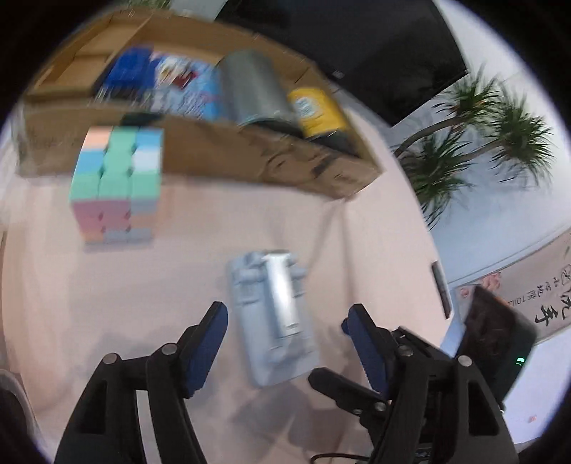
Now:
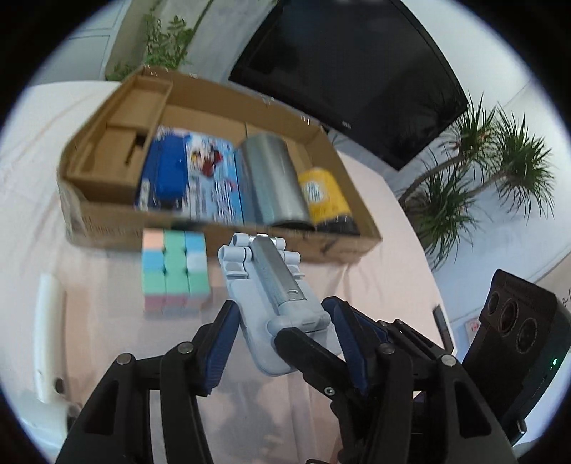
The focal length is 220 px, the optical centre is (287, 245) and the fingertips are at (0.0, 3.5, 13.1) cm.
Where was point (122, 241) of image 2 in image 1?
[70, 156]
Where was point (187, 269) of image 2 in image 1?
[132, 169]
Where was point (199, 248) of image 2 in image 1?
[153, 145]
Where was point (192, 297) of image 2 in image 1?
[134, 204]
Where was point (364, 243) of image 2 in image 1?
[364, 170]
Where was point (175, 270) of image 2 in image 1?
[116, 171]
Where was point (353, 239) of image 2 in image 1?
[351, 161]
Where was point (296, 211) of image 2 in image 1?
[281, 112]
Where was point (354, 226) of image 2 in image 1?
[353, 148]
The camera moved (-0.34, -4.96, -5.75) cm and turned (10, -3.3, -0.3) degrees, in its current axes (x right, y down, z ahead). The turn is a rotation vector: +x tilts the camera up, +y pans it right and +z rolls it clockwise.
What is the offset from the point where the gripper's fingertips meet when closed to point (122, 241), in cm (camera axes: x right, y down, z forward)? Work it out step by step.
Match in image 1: (70, 156)
Lens distortion: too large to triangulate
Estimated depth ~ 17.7 cm
Right of the camera ~ -16.7 cm
Down from the camera ~ -0.4 cm
Offset = (right, down, depth) - fingertips = (-16.7, -0.4, 17.7) - (0.0, 3.5, 13.1) = (-16.7, -3.9, 4.6) cm
Would closing now pinch that exact spot? no
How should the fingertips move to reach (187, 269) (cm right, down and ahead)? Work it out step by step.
Match in image 1: (132, 169)
Lens distortion: too large to triangulate
Estimated depth ~ 17.4 cm
Right of the camera ~ -8.6 cm
Down from the camera ~ 2.1 cm
Offset = (right, down, depth) - fingertips = (-8.6, 2.1, 17.4) - (0.0, 3.5, 13.1) = (-8.6, -1.4, 4.3) cm
Would closing now pinch that exact spot? no
